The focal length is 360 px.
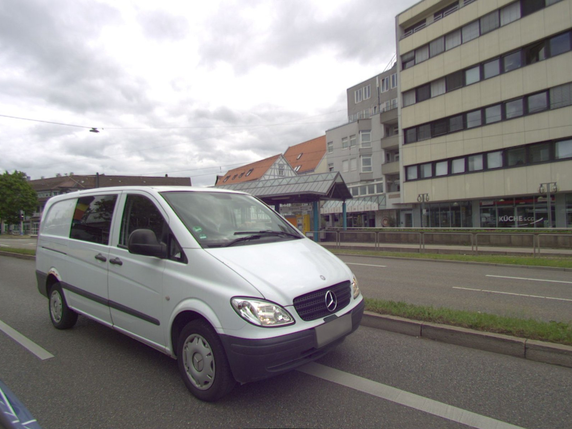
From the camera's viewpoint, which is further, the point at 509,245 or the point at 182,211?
the point at 509,245

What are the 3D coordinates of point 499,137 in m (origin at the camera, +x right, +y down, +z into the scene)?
(17.60, -6.15, 29.51)

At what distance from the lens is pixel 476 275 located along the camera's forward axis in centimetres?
1042

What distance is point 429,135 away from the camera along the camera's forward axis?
116ft

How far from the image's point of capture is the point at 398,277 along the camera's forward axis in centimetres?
959

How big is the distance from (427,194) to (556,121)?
38.1ft

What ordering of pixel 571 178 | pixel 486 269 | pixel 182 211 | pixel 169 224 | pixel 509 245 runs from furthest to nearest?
pixel 571 178
pixel 509 245
pixel 486 269
pixel 169 224
pixel 182 211

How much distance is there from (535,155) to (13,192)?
76.6m

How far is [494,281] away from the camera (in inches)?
362

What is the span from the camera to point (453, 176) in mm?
33154

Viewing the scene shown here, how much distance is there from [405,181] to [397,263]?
25019 millimetres

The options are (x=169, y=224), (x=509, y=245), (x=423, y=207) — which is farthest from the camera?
(x=423, y=207)

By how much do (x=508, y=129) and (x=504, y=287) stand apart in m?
25.8

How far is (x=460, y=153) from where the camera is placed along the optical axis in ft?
106

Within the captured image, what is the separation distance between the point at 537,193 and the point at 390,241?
44.0 ft

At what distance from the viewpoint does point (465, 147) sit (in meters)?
31.9

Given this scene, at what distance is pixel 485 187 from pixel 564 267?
20.8 m

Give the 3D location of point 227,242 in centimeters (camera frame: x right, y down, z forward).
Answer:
(-60, 28, 366)

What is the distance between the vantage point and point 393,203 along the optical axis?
3957 centimetres

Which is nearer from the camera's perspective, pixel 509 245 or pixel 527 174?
pixel 509 245

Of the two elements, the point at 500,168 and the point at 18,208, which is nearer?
the point at 500,168

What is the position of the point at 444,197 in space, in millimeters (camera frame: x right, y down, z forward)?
(14816, -1511, 33482)

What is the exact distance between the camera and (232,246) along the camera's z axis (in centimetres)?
358
